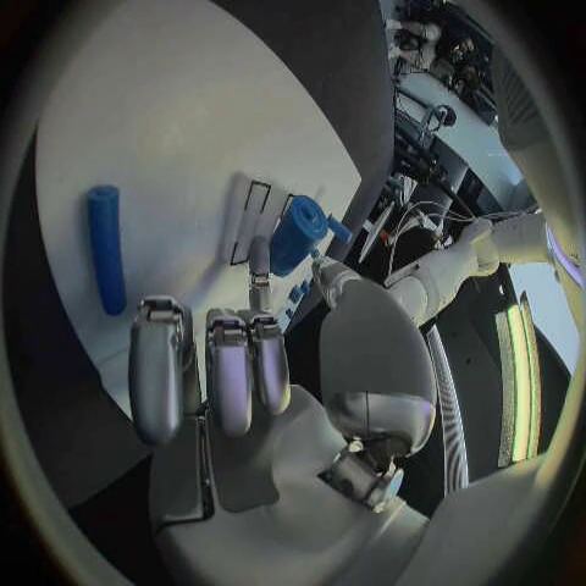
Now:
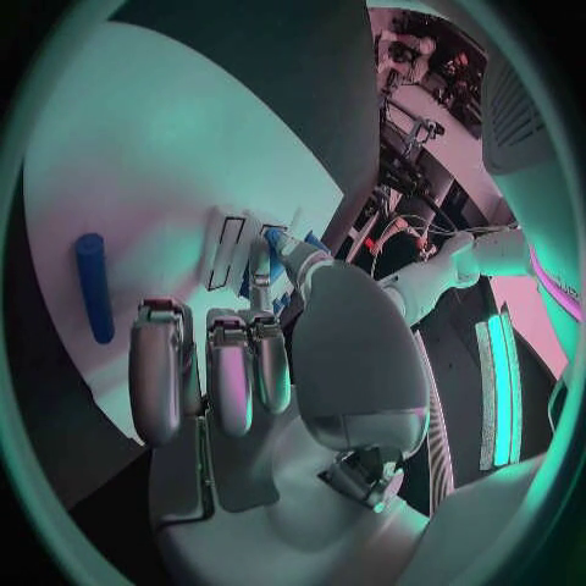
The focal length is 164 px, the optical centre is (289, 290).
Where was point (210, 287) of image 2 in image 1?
[233, 262]
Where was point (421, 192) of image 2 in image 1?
[437, 178]
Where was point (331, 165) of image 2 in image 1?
[350, 145]
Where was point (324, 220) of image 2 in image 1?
[343, 204]
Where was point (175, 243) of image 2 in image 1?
[197, 208]
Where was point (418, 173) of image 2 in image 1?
[433, 160]
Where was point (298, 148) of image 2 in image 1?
[320, 122]
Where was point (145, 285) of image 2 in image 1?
[163, 253]
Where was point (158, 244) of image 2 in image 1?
[178, 207]
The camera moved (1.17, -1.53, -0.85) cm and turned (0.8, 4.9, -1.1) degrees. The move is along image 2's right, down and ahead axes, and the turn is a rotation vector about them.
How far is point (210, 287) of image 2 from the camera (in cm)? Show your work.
Same point in image 1: (233, 262)
Lens distortion: too large to triangulate
Estimated depth ≈ 12.8 cm
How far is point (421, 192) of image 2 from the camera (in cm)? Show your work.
Same point in image 1: (437, 178)
Lens distortion: too large to triangulate
Estimated depth ≈ 43.9 cm
